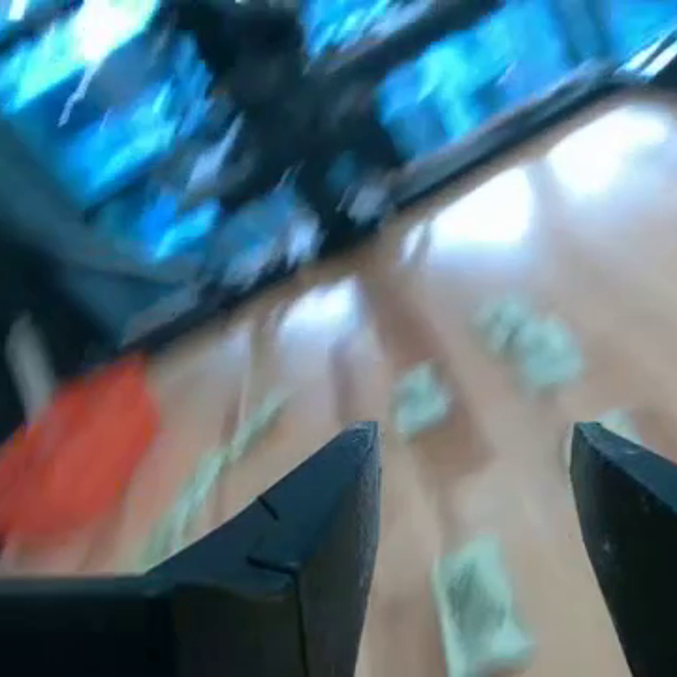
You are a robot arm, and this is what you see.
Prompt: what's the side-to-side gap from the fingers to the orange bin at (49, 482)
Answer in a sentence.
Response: In the left-right direction, the orange bin at (49, 482) is displaced from the claw by 284 mm to the left.

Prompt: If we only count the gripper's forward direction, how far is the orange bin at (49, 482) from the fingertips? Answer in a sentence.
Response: The forward distance from the fingertips along the gripper's axis to the orange bin at (49, 482) is 280 mm.

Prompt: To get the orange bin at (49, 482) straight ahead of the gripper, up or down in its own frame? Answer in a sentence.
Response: To aim directly at the orange bin at (49, 482), the end effector must shift, in its own frame, down.

